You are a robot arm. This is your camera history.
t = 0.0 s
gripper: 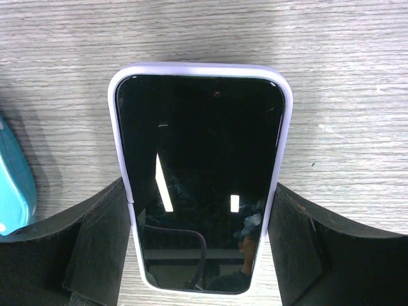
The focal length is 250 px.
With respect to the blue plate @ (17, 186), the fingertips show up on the right side of the frame.
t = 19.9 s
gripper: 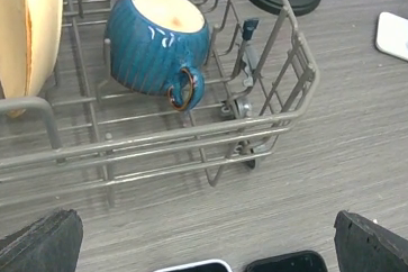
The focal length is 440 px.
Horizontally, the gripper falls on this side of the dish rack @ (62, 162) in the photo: right
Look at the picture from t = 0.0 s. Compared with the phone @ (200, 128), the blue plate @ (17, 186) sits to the left in the photo.
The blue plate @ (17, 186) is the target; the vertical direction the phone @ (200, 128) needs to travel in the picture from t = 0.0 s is down.
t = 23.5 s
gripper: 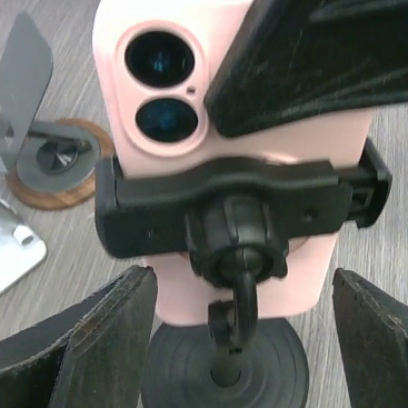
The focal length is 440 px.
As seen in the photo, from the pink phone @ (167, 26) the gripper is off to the right.
